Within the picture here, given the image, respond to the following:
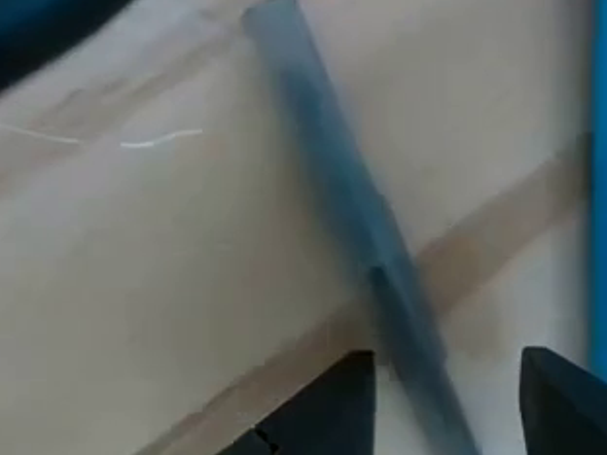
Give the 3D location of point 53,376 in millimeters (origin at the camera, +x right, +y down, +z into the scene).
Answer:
(-39, 24, 104)

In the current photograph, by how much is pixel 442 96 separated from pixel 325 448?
61 mm

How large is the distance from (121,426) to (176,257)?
3.0 cm

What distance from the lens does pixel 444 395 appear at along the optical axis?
0.111 meters

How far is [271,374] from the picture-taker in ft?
0.353

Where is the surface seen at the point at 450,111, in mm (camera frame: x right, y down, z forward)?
(25, -19, 104)

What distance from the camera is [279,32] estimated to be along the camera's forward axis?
100 mm

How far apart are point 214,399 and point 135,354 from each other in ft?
0.049

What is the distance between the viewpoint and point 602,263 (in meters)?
0.103

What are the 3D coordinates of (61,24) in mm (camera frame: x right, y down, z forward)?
(-34, -29, 98)

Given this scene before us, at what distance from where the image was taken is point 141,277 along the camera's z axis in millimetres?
104

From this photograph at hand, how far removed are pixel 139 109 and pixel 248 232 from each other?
24 millimetres

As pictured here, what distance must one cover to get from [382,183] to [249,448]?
0.167 ft

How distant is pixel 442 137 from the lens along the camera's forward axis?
105 millimetres

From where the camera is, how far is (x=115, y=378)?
105 millimetres

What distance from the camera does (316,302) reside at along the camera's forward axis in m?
0.106

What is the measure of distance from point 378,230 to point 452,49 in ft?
0.105

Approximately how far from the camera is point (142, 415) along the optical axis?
10.7 cm
